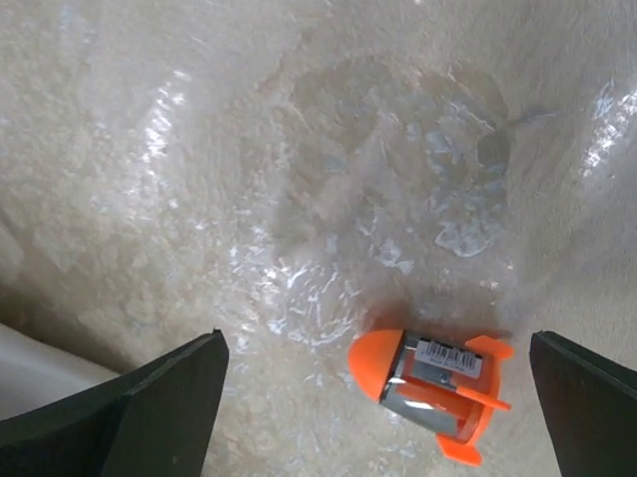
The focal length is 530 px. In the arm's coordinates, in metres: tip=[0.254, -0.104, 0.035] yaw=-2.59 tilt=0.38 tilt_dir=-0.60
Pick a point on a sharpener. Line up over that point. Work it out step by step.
Sharpener: pixel (428, 382)
Going straight down, the gripper lands at: (393, 287)
Error right in the picture: about 0.013 m
Error up in the picture: about -0.020 m
Picture right, in the arm's axes = (cos(yaw), sin(yaw)) = (cos(-2.59), sin(-2.59)) = (-0.852, -0.524)
Picture up, in the arm's axes = (-sin(yaw), cos(yaw)) = (0.524, -0.852)
Move = error right * picture right + error up * picture up = 0.013 * (-0.852, -0.524) + (-0.020) * (0.524, -0.852) = (-0.022, 0.010) m
New position = tip + move = (0.254, -0.104) + (-0.022, 0.010) = (0.232, -0.094) m
Distance to move = sqrt((-0.022)^2 + 0.010^2) = 0.024 m
Lined up before moving (within 0.02 m)? 0.024 >= 0.02, so no
